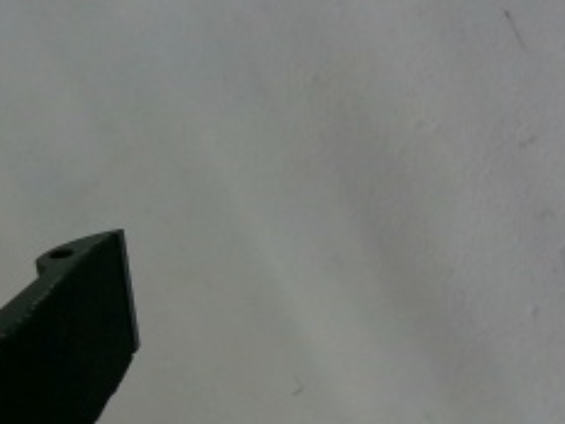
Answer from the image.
[INFO] pixel (317,244) z-depth: 0.200 m.
[INFO] pixel (386,93) depth from viewpoint: 0.188 m.
[INFO] pixel (478,152) / pixel (339,400) distance: 0.110 m.
[INFO] pixel (522,130) distance from lens: 0.184 m.
[INFO] estimated depth of pixel (339,400): 0.209 m.
[INFO] measured depth of pixel (478,152): 0.187 m.
